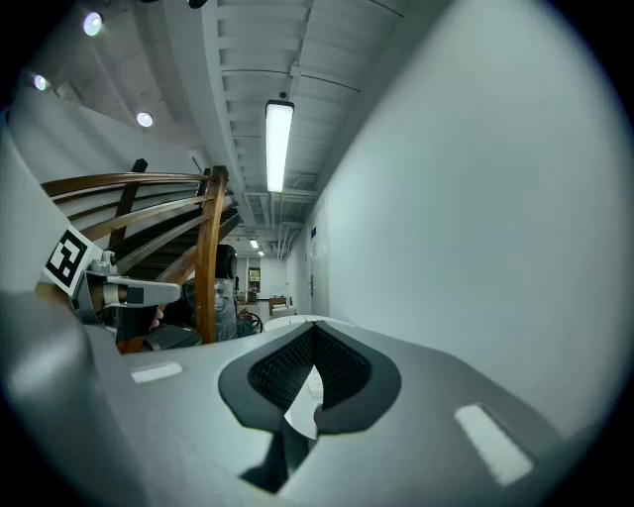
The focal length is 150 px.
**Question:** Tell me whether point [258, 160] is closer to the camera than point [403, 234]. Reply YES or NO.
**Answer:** NO.

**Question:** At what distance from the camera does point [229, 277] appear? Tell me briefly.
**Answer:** I'd say 252 cm.

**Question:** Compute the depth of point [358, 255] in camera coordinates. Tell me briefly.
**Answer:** That's 100 cm.

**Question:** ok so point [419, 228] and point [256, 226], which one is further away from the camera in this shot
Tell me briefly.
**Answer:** It would be point [256, 226].

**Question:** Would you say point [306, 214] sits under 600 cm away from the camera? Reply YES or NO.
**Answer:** YES.

